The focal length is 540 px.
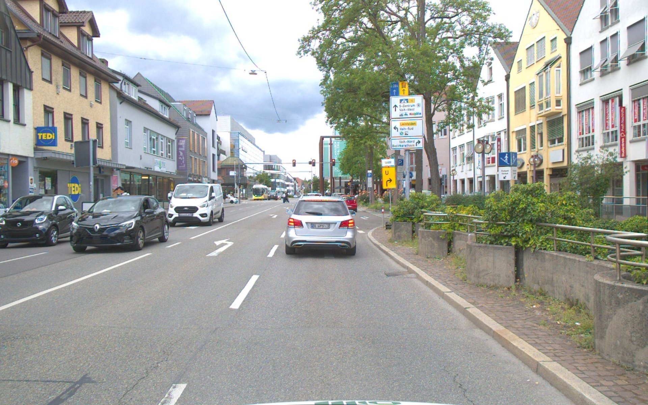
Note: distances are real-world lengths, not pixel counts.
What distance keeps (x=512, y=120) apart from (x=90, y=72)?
114ft

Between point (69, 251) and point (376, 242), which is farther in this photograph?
point (376, 242)

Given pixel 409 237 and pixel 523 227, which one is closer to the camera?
pixel 523 227

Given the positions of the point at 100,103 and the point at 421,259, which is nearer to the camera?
the point at 421,259

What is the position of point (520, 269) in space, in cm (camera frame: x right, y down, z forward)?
(303, 105, 863)

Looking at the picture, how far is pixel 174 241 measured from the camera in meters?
17.3

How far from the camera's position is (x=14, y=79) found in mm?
24529

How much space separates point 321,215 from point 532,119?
3653 cm

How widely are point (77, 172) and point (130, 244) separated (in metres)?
19.2

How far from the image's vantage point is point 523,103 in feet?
152

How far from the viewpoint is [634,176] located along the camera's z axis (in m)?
35.8

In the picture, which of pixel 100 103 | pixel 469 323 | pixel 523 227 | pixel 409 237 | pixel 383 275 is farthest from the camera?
pixel 100 103

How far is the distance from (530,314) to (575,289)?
69 centimetres

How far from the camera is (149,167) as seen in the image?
45379mm

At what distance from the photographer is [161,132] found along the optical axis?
161 feet

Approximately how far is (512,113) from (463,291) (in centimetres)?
4399

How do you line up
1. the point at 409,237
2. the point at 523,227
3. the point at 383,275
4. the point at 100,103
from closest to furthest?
the point at 523,227
the point at 383,275
the point at 409,237
the point at 100,103

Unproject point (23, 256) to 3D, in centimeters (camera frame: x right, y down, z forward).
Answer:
(-776, 139, 1385)

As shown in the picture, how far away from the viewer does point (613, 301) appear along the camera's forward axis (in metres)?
4.84

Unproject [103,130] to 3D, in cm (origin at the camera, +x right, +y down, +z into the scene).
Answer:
(-1472, -427, 3544)

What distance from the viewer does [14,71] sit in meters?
24.7

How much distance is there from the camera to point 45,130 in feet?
87.8

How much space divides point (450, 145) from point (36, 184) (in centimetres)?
5288
